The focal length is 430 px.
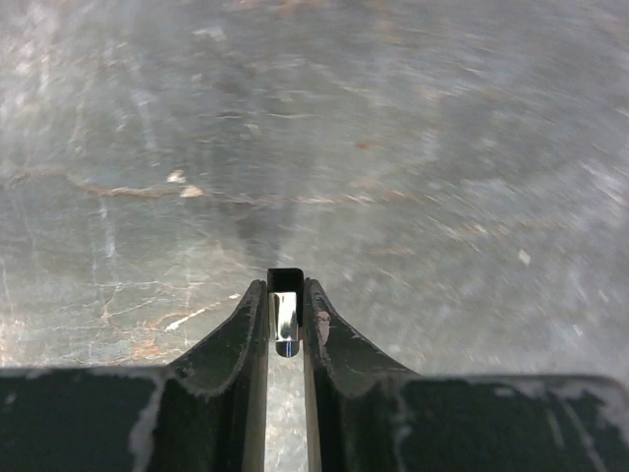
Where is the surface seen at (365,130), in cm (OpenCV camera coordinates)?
(1.8, -3.9, 15.7)

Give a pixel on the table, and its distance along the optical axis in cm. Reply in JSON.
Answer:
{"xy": [163, 147], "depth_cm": 13.9}

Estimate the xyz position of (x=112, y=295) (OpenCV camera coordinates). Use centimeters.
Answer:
(-7.8, 2.3, 15.9)

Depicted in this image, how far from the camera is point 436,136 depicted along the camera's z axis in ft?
0.548

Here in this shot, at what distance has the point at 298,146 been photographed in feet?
0.500

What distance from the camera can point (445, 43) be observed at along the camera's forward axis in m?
0.151

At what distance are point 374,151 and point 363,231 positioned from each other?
1.34 inches

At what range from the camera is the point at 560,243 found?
0.706 ft

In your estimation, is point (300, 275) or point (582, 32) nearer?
point (300, 275)

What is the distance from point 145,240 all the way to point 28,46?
69 mm

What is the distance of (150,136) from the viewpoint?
13.6 centimetres

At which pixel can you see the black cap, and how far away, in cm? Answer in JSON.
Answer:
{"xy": [285, 279], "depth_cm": 14.2}

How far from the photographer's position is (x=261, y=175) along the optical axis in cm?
15.3

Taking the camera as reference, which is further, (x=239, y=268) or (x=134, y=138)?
(x=239, y=268)

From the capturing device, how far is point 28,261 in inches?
5.62

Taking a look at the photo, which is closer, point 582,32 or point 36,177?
point 36,177

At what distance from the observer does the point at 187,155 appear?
0.142 m

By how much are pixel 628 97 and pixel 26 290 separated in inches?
9.93

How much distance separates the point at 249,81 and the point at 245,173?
0.032 m
